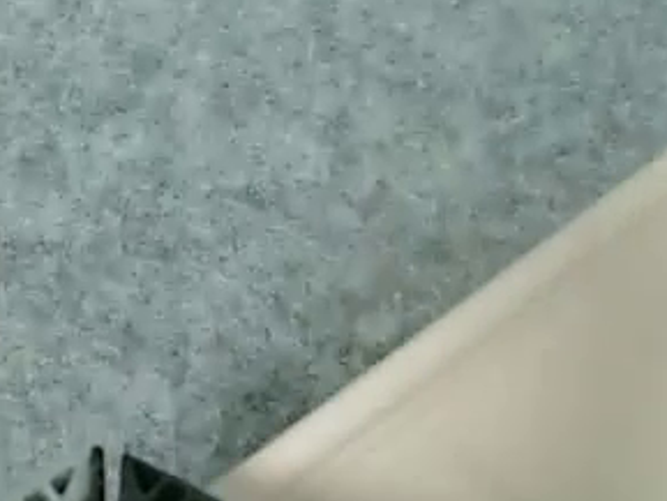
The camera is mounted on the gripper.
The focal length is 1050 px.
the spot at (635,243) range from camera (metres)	0.169
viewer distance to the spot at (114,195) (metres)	0.190
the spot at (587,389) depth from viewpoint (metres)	0.162
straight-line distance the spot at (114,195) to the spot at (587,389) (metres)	0.087
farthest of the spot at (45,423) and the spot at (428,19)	spot at (428,19)
